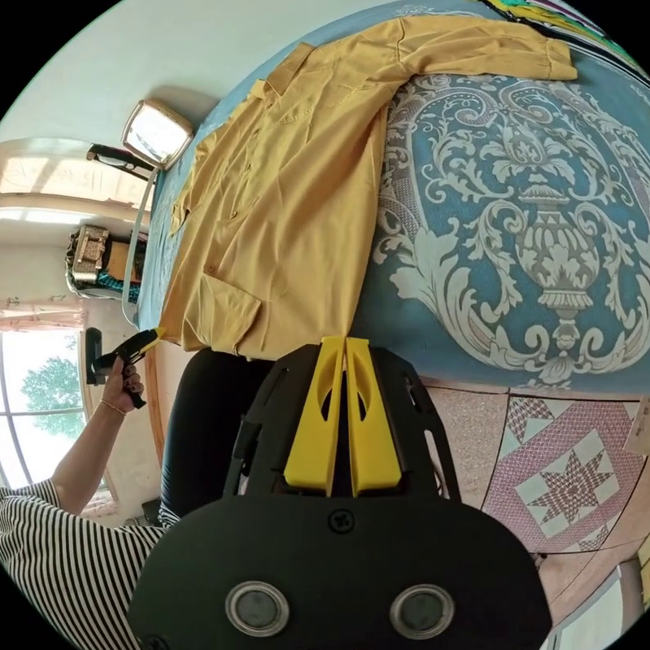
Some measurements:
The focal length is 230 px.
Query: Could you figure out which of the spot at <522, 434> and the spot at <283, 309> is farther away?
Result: the spot at <522, 434>
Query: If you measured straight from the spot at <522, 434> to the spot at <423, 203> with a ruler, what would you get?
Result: approximately 0.849 meters
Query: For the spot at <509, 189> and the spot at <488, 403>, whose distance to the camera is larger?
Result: the spot at <488, 403>
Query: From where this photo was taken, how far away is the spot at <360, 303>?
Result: approximately 0.245 meters
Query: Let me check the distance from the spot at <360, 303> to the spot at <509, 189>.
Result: approximately 0.203 meters
